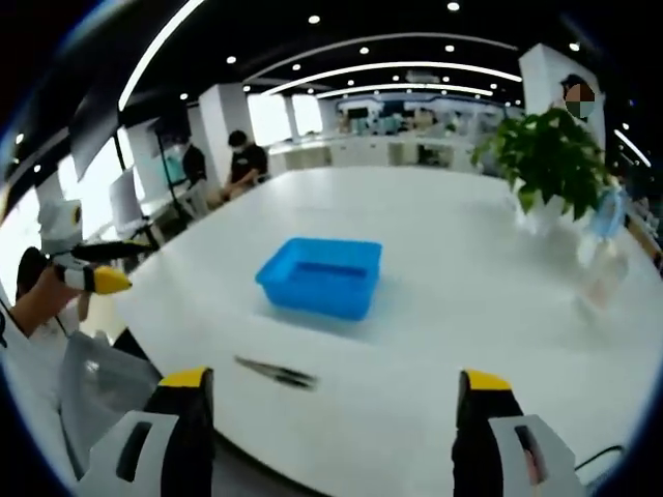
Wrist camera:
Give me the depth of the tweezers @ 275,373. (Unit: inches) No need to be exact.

10 inches

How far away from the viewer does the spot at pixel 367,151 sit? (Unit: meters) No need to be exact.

2.37 meters

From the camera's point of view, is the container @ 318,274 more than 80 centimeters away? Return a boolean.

false

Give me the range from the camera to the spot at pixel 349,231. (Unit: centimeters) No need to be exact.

51 centimeters

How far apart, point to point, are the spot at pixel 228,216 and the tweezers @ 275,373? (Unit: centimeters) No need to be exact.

67 centimeters

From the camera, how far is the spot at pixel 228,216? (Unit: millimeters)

743 millimeters

